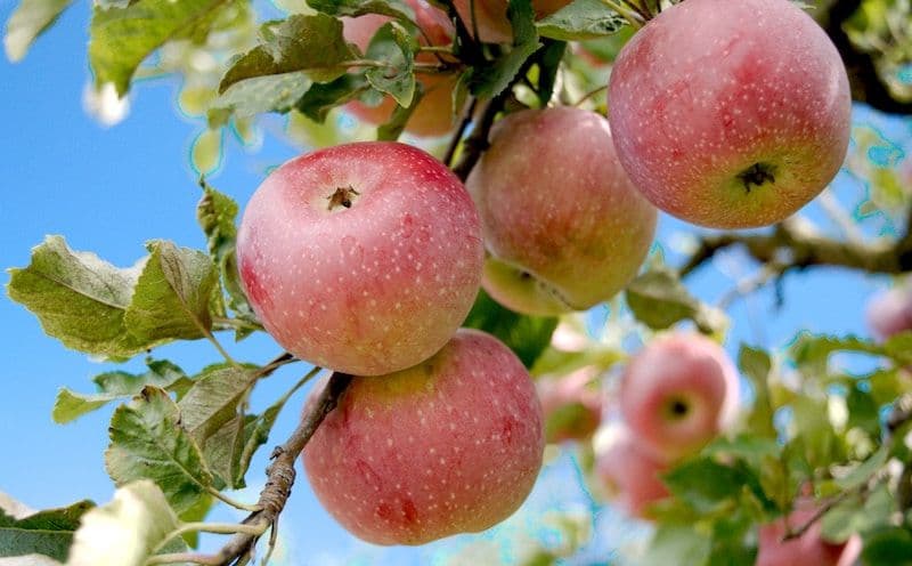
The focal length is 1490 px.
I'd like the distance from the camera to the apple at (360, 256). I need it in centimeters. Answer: About 44.0 cm.
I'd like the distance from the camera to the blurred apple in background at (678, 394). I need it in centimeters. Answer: About 82.0 cm.
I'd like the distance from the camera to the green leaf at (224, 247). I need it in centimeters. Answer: About 50.4 cm.
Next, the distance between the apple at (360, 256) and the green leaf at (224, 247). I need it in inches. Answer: It comes to 3.2 in.
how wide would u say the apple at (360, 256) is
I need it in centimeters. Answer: Close to 7.3 cm.
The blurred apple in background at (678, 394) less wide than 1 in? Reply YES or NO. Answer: NO
